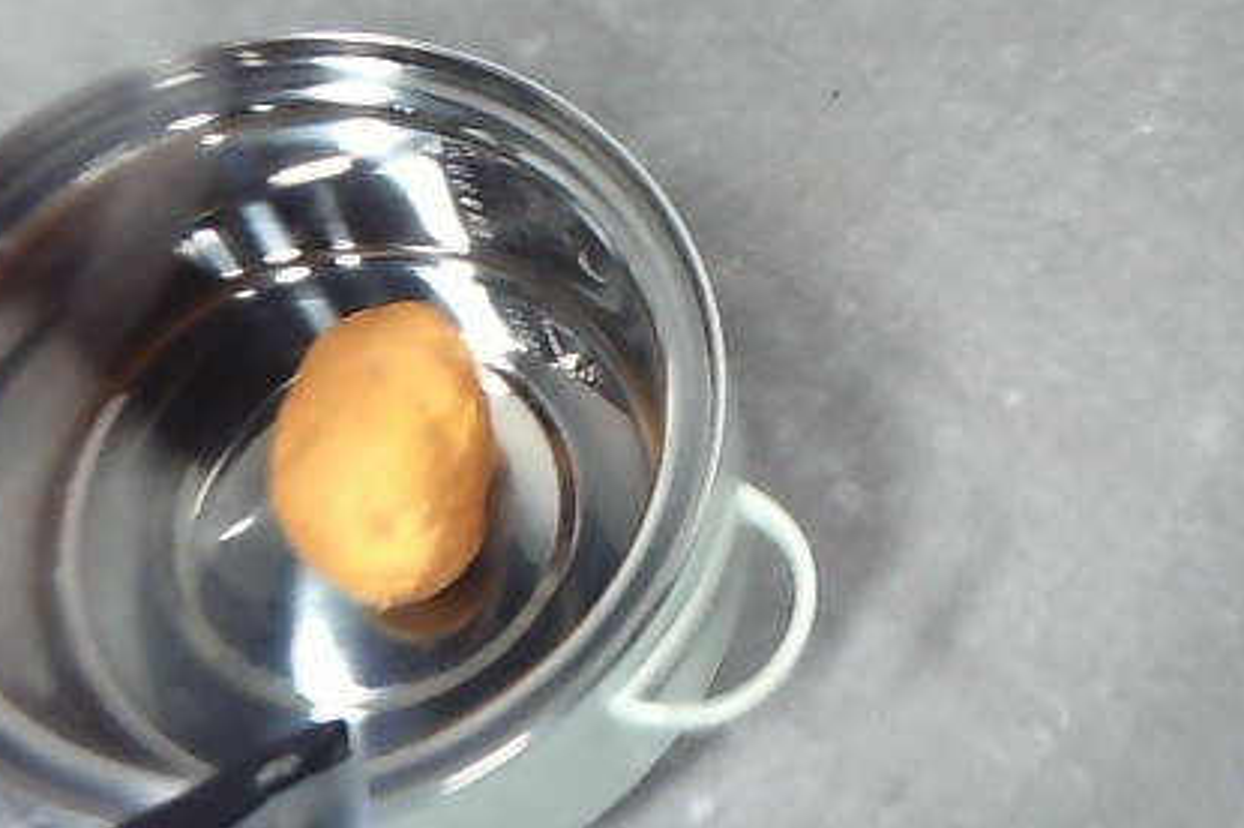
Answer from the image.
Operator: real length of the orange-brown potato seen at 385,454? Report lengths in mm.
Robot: Estimated 91mm.
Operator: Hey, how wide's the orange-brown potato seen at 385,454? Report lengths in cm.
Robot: It measures about 6.3cm.
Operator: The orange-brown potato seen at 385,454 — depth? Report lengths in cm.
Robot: The orange-brown potato seen at 385,454 sits about 38.9cm away.
